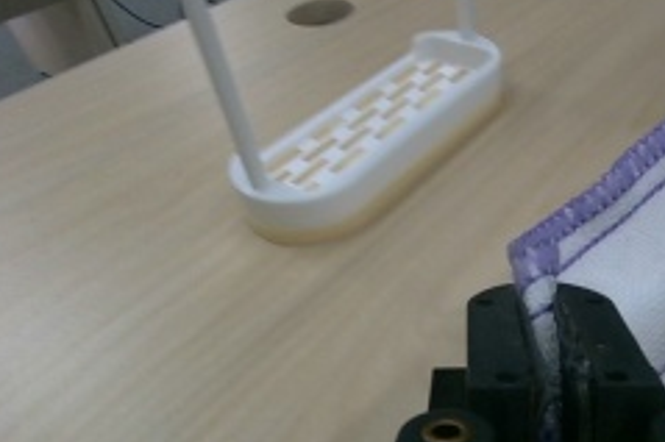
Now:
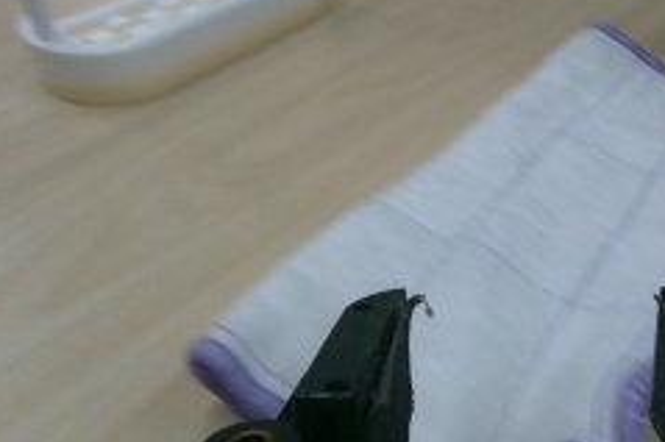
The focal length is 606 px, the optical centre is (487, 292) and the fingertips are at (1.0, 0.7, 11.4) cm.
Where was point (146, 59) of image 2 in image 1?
[348, 198]
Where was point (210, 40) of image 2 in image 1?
[405, 162]
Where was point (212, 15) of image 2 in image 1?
[403, 140]
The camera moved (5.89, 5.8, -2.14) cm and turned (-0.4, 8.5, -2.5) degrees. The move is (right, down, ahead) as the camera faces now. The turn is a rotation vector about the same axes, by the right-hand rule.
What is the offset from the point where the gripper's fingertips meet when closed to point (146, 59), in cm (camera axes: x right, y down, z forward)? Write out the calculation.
Same point in image 1: (348, 198)
Lens distortion: small
Without the rotation = (348, 198) rotated by (0.4, -8.5, 2.5) degrees = (254, 181)
Disparity in y = 181 - 59 = 122 px
Pixels from centre = 181 - 292 = -111 px
Depth = (focal length * move down - pixels from centre * move ahead) / disparity = (606 * 5.8 - (-111) * (-2.14)) / 122 = (3514.8 - 237.54) / 122 = 3277.26 / 122 = 26.9 cm
Right of the camera ~ -15.4 cm
Down from the camera ~ -10.4 cm
Offset = (right, down, depth) - fingertips = (-15.4, -10.4, 26.9) - (1.0, 0.7, 11.4) = (-16.4, -11.1, 15.5) cm
If I closed now, would that point be between the fingertips? no
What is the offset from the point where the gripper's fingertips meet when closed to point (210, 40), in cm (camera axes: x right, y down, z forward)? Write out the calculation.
Same point in image 1: (405, 162)
Lens distortion: small
Without the rotation = (405, 162) rotated by (0.4, -8.5, 2.5) degrees = (317, 148)
Disparity in y = 148 - 40 = 108 px
Pixels from centre = 148 - 292 = -144 px
Depth = (focal length * move down - pixels from centre * move ahead) / disparity = (606 * 5.8 - (-144) * (-2.14)) / 108 = (3514.8 - 308.16) / 108 = 3206.64 / 108 = 29.7 cm
Right of the camera ~ -13.7 cm
Down from the camera ~ -12.5 cm
Offset = (right, down, depth) - fingertips = (-13.7, -12.5, 29.7) - (1.0, 0.7, 11.4) = (-14.7, -13.2, 18.3) cm
If I closed now, would that point be between the fingertips? no
